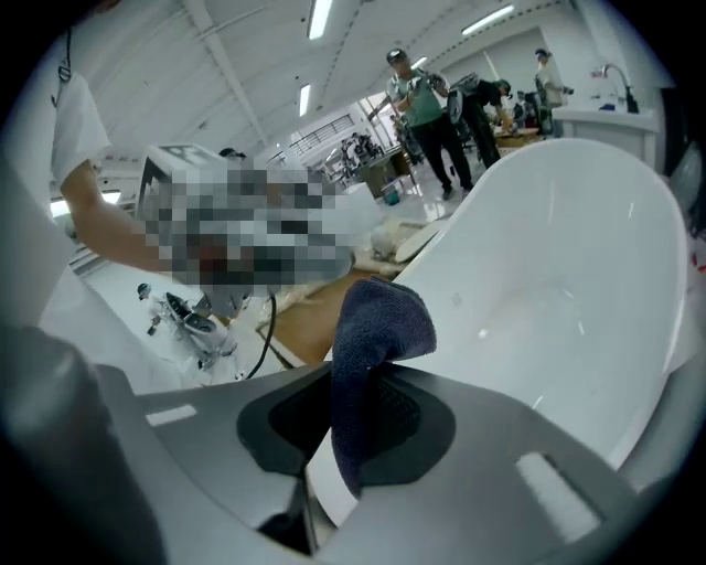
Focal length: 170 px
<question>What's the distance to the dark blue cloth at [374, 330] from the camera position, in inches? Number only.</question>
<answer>3.8</answer>
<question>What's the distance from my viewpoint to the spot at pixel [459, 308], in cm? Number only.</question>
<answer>57.4</answer>
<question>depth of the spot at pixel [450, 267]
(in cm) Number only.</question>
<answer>50.9</answer>
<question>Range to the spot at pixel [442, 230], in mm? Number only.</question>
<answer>480</answer>
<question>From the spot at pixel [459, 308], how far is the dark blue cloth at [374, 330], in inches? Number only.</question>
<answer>24.3</answer>
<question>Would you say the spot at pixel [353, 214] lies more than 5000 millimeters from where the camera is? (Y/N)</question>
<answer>N</answer>
